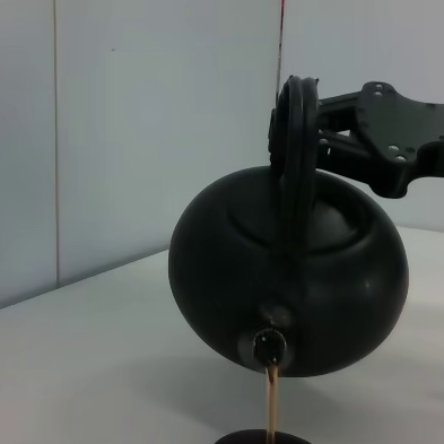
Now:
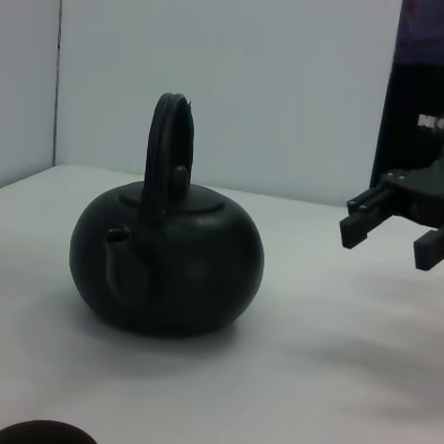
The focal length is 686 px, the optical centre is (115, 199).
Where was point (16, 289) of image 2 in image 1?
hidden
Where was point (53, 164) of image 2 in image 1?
hidden
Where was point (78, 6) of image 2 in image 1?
[295, 54]
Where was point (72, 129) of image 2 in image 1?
hidden
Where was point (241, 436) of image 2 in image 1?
out of view
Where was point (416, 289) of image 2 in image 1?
out of view
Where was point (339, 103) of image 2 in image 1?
out of view
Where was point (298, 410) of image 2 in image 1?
out of view
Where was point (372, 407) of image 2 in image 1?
out of view
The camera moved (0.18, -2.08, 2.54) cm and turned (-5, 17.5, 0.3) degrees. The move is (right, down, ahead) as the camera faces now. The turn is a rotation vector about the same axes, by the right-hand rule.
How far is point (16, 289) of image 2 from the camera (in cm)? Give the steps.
Same point in image 1: hidden, so can't triangulate
Depth ≈ 52.9 cm
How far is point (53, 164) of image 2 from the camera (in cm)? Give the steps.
Same point in image 1: hidden, so can't triangulate
Depth ≈ 95.4 cm
